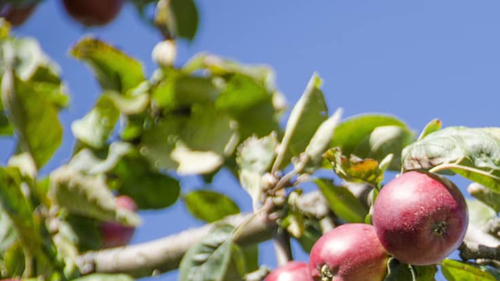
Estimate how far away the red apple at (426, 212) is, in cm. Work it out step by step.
Edge pixels: (371, 218), (469, 218)
Real size ≈ 6.0 cm
Size in pixels = 469 − 371 = 98 px
Focal length ≈ 5690 px
Distance = focal length × real size / size in pixels = 5690 × 6.0 / 98 = 348.4 cm
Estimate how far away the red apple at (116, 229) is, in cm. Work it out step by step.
Edge pixels: (120, 195), (115, 248)
Real size ≈ 3.4 cm
Size in pixels = √((120 − 115)² + (248 − 195)²) = 53 px
Distance = focal length × real size / size in pixels = 5690 × 3.4 / 53 = 365.0 cm
